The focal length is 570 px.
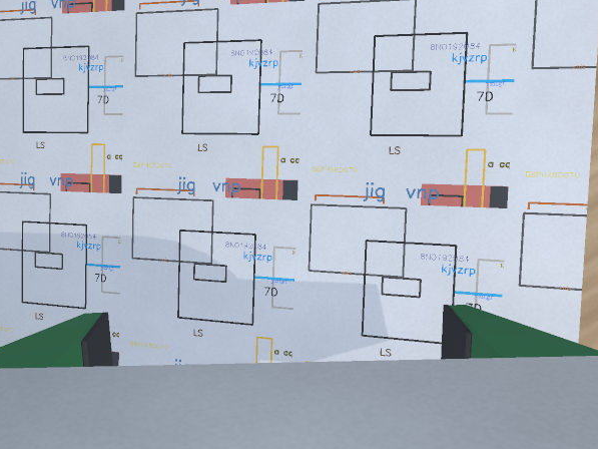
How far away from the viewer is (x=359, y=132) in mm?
160

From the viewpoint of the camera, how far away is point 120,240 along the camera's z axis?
0.581 ft

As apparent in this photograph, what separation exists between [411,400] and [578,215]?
3.99 inches

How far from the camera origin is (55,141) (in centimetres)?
18.0

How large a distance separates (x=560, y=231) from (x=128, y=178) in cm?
12.5

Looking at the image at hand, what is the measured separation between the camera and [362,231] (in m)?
0.161

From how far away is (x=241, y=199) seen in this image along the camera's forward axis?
16.8 centimetres

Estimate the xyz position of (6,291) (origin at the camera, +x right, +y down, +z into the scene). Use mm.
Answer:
(-99, 23, 187)

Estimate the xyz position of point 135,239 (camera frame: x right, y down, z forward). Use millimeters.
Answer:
(-52, 5, 176)

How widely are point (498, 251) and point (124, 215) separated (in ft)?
0.364

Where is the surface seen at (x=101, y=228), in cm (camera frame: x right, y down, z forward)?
(-6.3, 0.1, 17.8)

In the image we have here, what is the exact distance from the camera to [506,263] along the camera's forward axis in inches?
6.06

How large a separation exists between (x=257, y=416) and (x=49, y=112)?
0.149m

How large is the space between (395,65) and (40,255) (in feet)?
0.418

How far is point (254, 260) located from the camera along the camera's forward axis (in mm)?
168

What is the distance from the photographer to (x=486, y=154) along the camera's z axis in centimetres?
15.3

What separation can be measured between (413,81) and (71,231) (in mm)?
116

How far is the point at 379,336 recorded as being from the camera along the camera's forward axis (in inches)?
6.38
